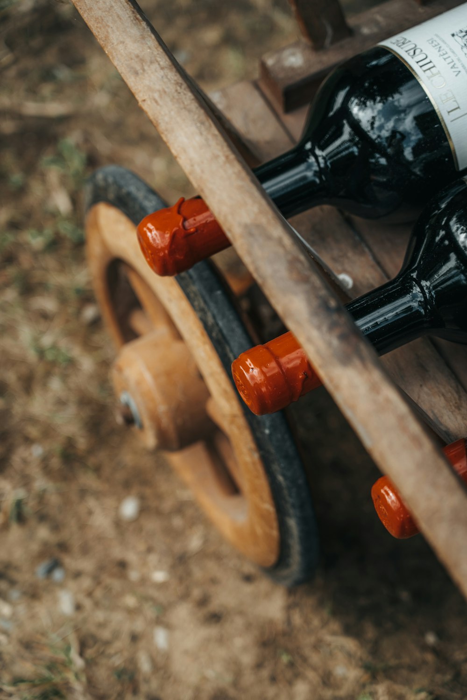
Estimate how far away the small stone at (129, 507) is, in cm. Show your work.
Edges: (129, 496), (129, 521)
Real size: about 2.0 cm
Apparent size = 521 - 496 = 25 px
Focal length: about 1650 px
Depth = focal length * real size / apparent size = 1650 * 2.0 / 25 = 132.0 cm
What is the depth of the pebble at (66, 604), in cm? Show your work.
Edges: (65, 589), (68, 616)
Real size: about 2.0 cm
Apparent size = sqrt((68 - 65)^2 + (616 - 589)^2) = 27 px
Depth = focal length * real size / apparent size = 1650 * 2.0 / 27 = 122.2 cm
